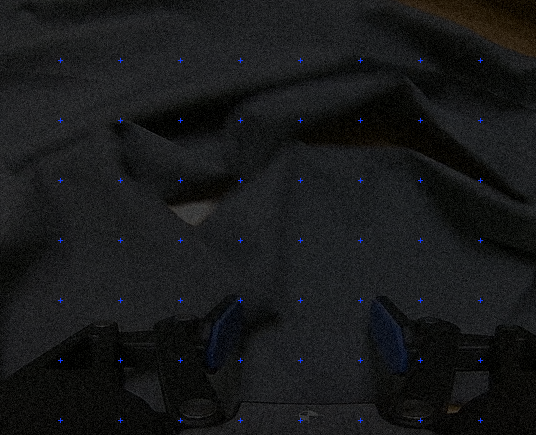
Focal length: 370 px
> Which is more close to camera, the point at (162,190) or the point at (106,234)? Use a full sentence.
Of the point at (162,190) and the point at (106,234), the camera is closer to the point at (106,234).
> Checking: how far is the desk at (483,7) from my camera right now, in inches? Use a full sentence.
Along the camera's viewing axis, the desk at (483,7) is 11.1 inches out.
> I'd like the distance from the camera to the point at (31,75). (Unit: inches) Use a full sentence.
The z-distance from the camera to the point at (31,75) is 7.9 inches.
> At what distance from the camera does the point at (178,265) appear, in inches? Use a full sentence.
Seen from the camera, the point at (178,265) lies at a depth of 5.6 inches.
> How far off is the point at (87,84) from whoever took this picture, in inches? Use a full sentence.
Looking through the camera, the point at (87,84) is about 7.9 inches away.
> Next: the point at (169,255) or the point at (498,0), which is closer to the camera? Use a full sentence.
The point at (169,255) and the point at (498,0) differ in depth, and the closer of them is the point at (169,255).
